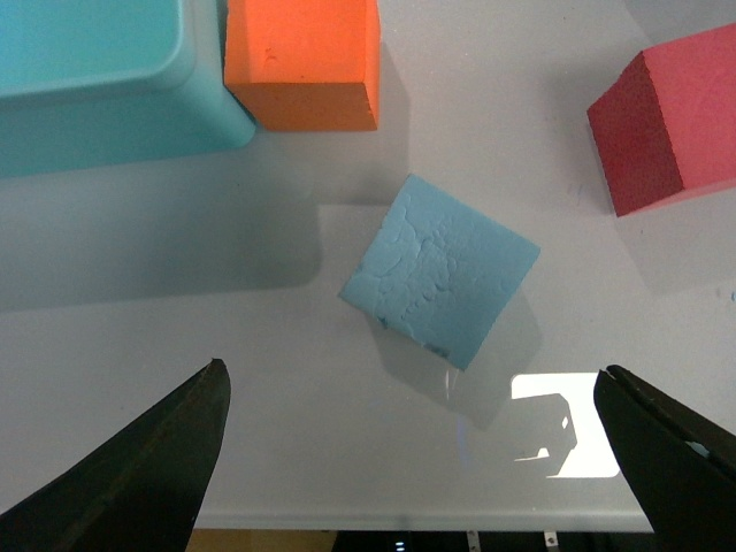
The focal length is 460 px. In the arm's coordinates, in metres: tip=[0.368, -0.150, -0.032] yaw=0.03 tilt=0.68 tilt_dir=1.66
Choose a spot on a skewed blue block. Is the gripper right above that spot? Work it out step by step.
Skewed blue block: pixel (441, 276)
Spot straight below the gripper: (390, 365)
Error right in the picture ≈ 0.017 m
Error up in the picture ≈ 0.038 m
Picture right, in the arm's axes = (cos(yaw), sin(yaw)) = (cos(0.03), sin(0.03)) = (1.000, 0.030)
Picture up, in the arm's axes = (-sin(yaw), cos(yaw)) = (-0.030, 1.000)
Move = error right × picture right + error up × picture up = 0.017 × (1.000, 0.030) + 0.038 × (-0.030, 1.000) = (0.016, 0.039) m
Target = tip + move = (0.368, -0.150) + (0.016, 0.039) = (0.384, -0.111) m
Length of the move = √(0.016² + 0.039²) = 0.042 m
Lined up (within 0.02 m)? 0.042 ≥ 0.02, so no
